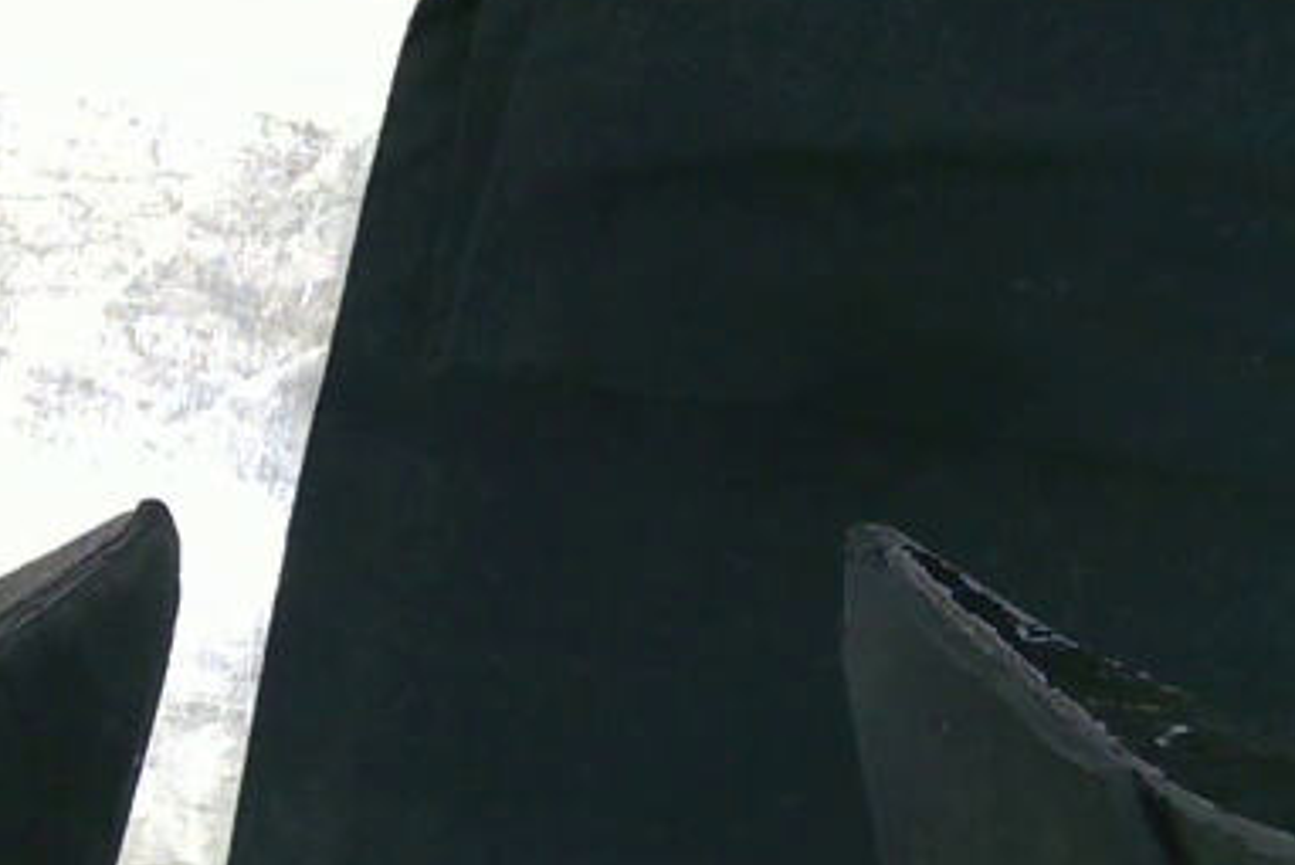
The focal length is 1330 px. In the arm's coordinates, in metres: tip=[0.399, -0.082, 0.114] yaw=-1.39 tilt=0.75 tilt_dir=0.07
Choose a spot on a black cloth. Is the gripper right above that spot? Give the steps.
Black cloth: pixel (1005, 103)
Going straight down, the gripper lands at: (481, 417)
Error right in the picture ≈ 0.093 m
Error up in the picture ≈ 0.057 m
Picture right, in the arm's axes = (cos(yaw), sin(yaw)) = (cos(-1.39), sin(-1.39)) = (0.180, -0.984)
Picture up, in the arm's axes = (-sin(yaw), cos(yaw)) = (0.984, 0.180)
Move = error right · picture right + error up · picture up = 0.093 · (0.180, -0.984) + 0.057 · (0.984, 0.180) = (0.073, -0.081) m
Target = tip + move = (0.399, -0.082) + (0.073, -0.081) = (0.472, -0.163) m
Length of the move = √(0.073² + (-0.081)²) = 0.109 m
Lined up (within 0.02 m)? 0.109 ≥ 0.02, so no
